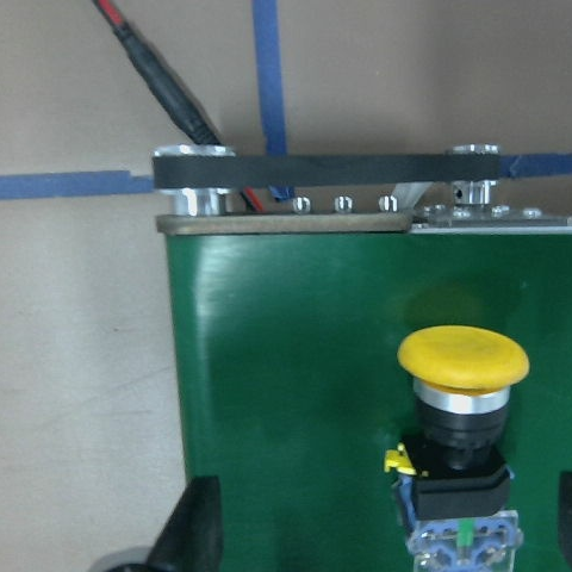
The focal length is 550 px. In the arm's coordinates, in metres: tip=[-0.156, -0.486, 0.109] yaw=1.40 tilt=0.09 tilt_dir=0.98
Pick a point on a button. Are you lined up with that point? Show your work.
Button: at (460, 453)
Where the gripper would land: (370, 439)
Error right in the image ≈ 0.026 m
Error up in the image ≈ 0.002 m
Image right, in the arm's axes = (cos(yaw), sin(yaw)) = (cos(1.40), sin(1.40)) = (0.170, 0.985)
Image up, in the arm's axes = (-sin(yaw), cos(yaw)) = (-0.985, 0.170)
Move = error right × image right + error up × image up = 0.026 × (0.170, 0.985) + 0.002 × (-0.985, 0.170) = (0.002, 0.026) m
Target = tip + move = (-0.156, -0.486) + (0.002, 0.026) = (-0.154, -0.460) m
Length of the move = √(0.002² + 0.026²) = 0.026 m
Lined up (within 0.02 m)? 0.026 ≥ 0.02, so no
